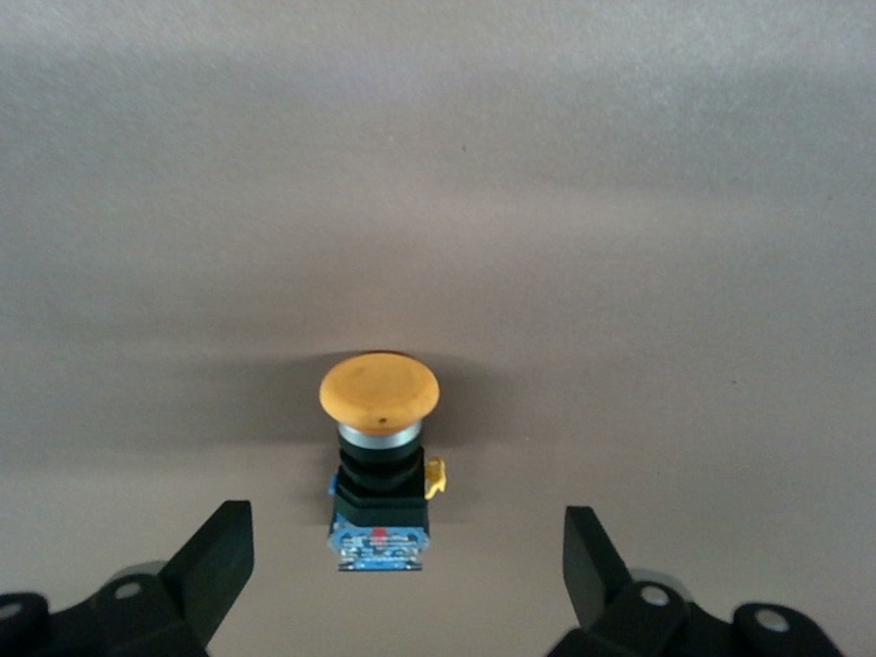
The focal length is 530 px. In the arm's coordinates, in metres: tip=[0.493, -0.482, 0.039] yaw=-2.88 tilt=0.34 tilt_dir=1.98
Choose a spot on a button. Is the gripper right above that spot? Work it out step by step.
Button: pixel (379, 460)
Where the gripper would land: (408, 486)
Error right in the picture ~ -0.009 m
Error up in the picture ~ 0.014 m
Picture right, in the arm's axes = (cos(yaw), sin(yaw)) = (cos(-2.88), sin(-2.88)) = (-0.966, -0.259)
Picture up, in the arm's axes = (-sin(yaw), cos(yaw)) = (0.259, -0.966)
Move = error right * picture right + error up * picture up = -0.009 * (-0.966, -0.259) + 0.014 * (0.259, -0.966) = (0.012, -0.011) m
New position = tip + move = (0.493, -0.482) + (0.012, -0.011) = (0.505, -0.493) m
Distance to move = sqrt(0.012**2 + (-0.011)**2) = 0.016 m
Lined up (within 0.02 m)? 0.016 < 0.02, so yes
